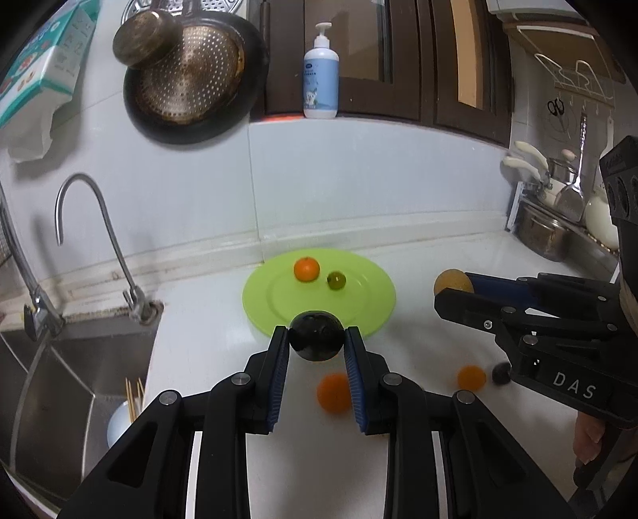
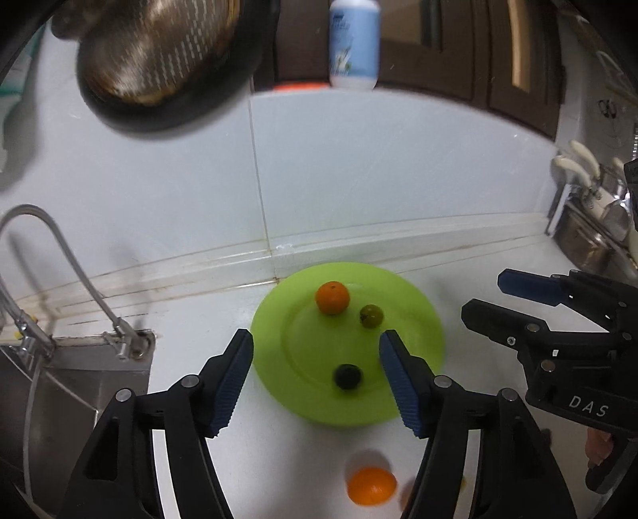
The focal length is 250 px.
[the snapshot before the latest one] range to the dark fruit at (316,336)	11.0 cm
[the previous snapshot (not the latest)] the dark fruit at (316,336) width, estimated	2.7 cm
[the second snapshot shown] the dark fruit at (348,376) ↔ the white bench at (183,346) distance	20.7 cm
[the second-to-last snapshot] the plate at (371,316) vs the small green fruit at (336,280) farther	The small green fruit
